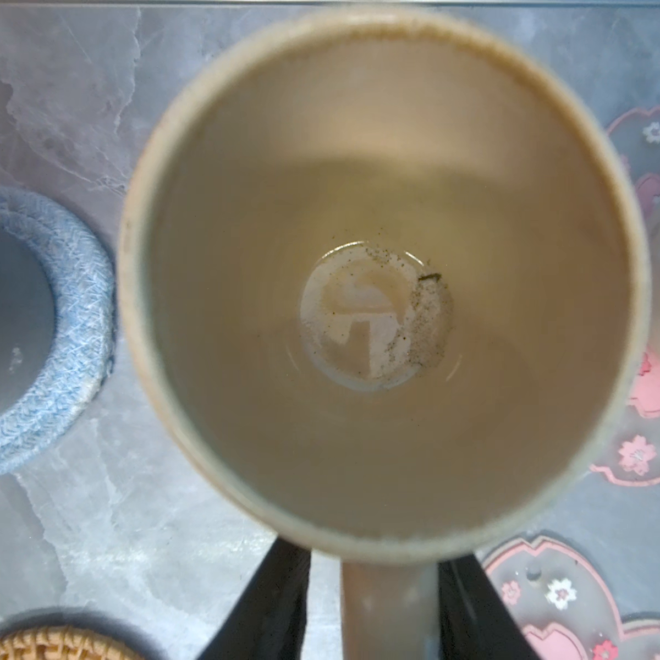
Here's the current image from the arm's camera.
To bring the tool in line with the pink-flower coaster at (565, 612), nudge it right.
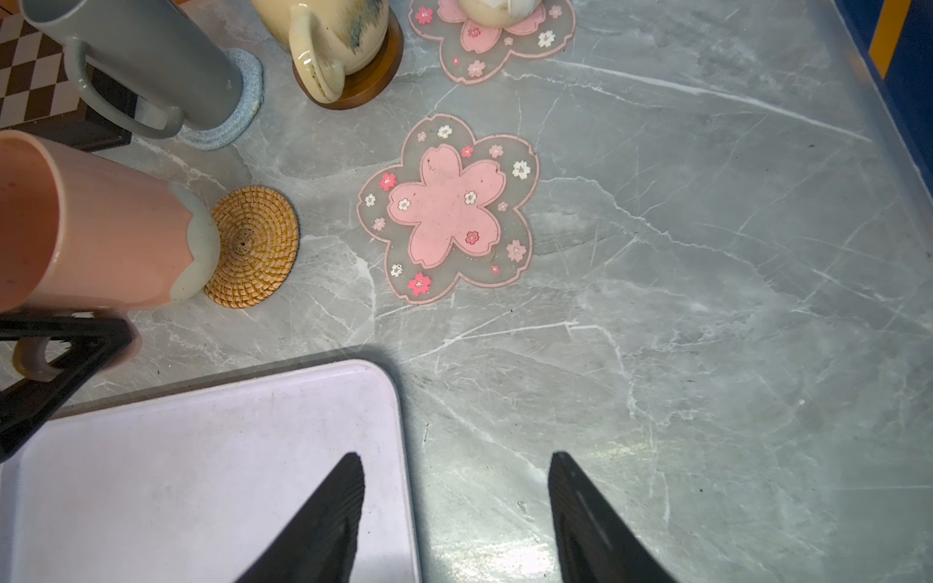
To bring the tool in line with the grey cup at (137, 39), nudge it left.
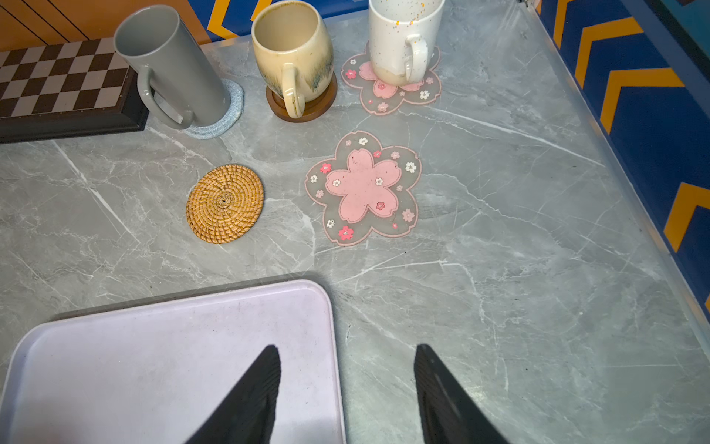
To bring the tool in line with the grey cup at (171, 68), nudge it left.
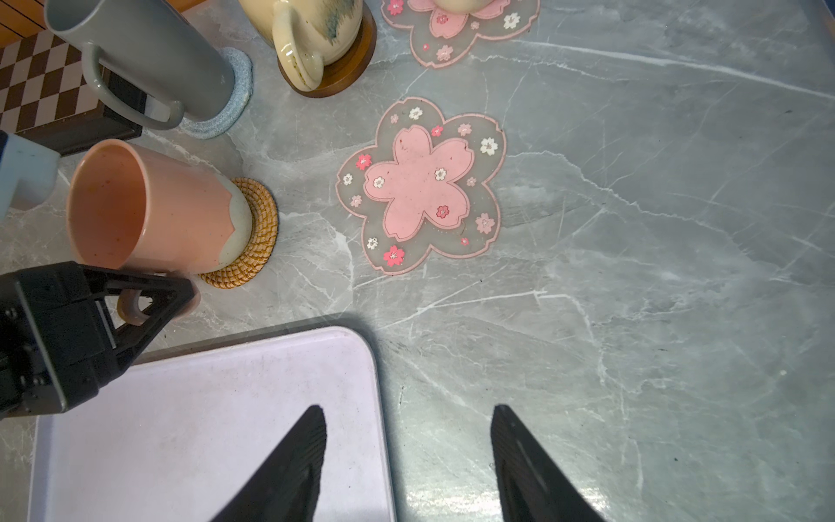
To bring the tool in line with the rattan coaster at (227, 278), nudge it left.
